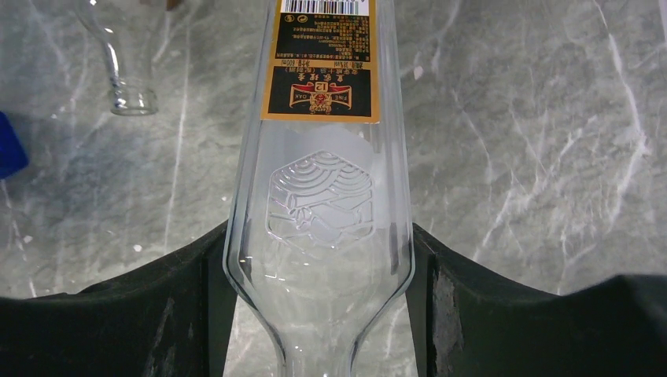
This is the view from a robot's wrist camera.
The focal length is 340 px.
depth at point [106, 217] ... 13 in
point [206, 42] depth estimate ... 12 in
the wine bottle at [320, 181] camera range ... 5 in
depth margin point [619, 225] over point [348, 241] ... 7 in
estimated depth of point [291, 267] ... 4 in
distance between point [613, 205] and the wine bottle at [320, 181] ... 11 in
point [348, 241]–point [138, 140] distance ... 11 in
